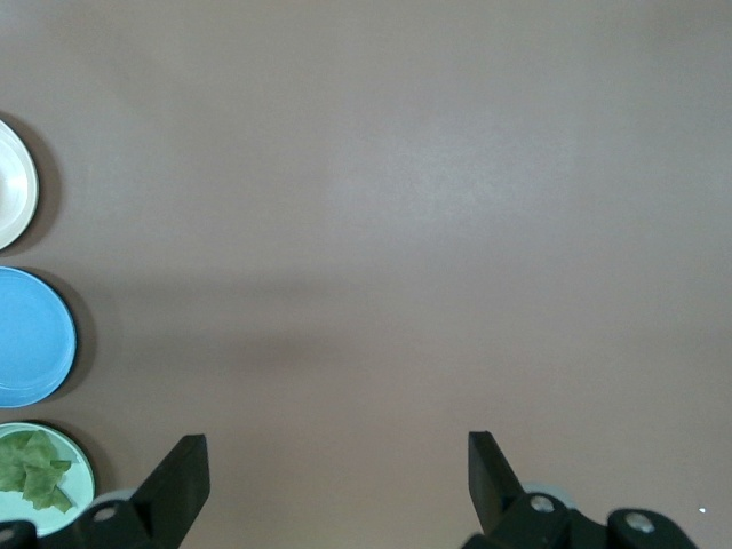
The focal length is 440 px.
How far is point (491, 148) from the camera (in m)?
0.596
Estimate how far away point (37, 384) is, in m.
0.619
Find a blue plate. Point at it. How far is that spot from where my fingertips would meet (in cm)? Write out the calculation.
Where the fingertips would meet: pixel (339, 437), depth: about 16.4 cm
Blue plate: pixel (37, 323), depth: about 61.3 cm
Forward = object depth - fingertip depth = 61.3 - 16.4 = 44.9 cm
Right of the fingertips: about -45.3 cm
Down from the fingertips: about 0.6 cm
Total distance = sqrt(forward^2 + right^2 + down^2) = sqrt(44.9^2 + (-45.3)^2 + 0.6^2) = 63.8 cm
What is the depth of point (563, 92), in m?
0.587
